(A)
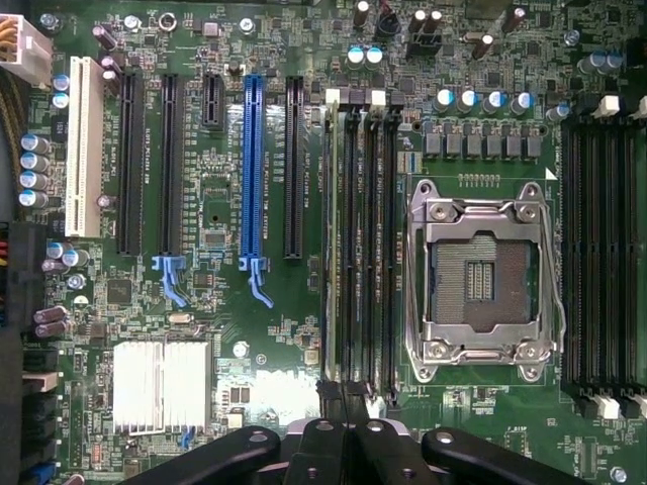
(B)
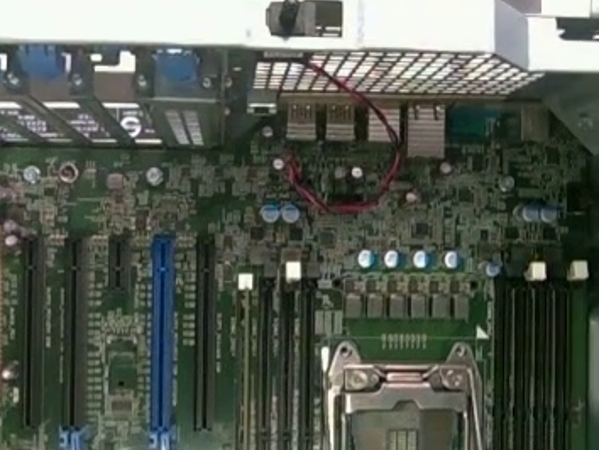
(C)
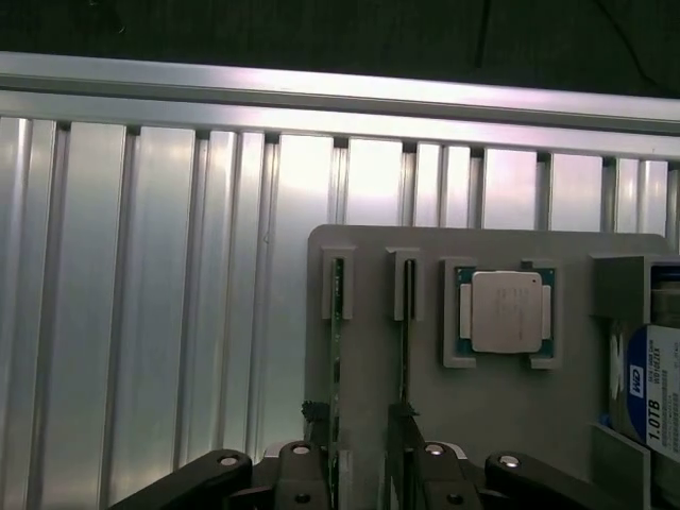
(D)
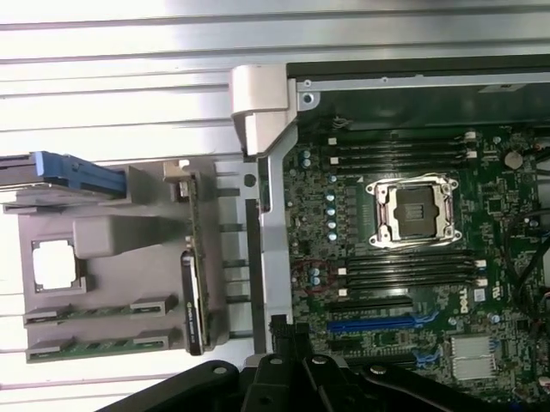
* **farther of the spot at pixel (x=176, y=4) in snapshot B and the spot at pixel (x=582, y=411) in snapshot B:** The spot at pixel (x=582, y=411) in snapshot B.
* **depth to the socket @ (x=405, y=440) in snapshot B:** 0.325m.
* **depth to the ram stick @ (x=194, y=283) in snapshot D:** 0.295m.
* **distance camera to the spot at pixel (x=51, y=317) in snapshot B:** 0.310m.
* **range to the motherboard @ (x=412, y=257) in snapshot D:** 0.362m.
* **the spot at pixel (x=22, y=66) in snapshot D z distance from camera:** 0.377m.
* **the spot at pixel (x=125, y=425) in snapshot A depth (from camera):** 0.191m.
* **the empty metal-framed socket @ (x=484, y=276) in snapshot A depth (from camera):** 0.204m.
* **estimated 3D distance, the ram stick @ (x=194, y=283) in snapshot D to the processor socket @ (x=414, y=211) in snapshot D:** 0.238m.
